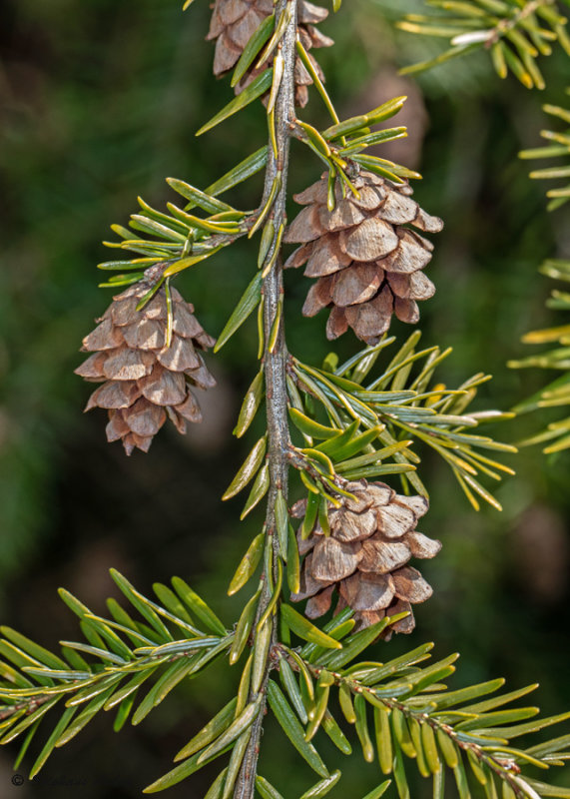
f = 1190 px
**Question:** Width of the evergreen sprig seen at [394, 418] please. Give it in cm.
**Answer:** 1.9 centimetres.

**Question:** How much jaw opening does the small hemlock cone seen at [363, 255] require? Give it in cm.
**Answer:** 2.0 centimetres.

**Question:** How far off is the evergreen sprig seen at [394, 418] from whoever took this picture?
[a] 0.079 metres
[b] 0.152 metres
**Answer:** [b] 0.152 metres

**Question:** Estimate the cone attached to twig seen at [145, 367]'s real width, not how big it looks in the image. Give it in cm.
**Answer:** 1.6 centimetres.

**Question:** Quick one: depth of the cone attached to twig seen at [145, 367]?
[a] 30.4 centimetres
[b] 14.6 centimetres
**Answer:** [b] 14.6 centimetres

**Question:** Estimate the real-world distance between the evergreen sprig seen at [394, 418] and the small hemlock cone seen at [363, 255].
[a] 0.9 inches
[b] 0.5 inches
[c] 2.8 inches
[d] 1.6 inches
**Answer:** [a] 0.9 inches

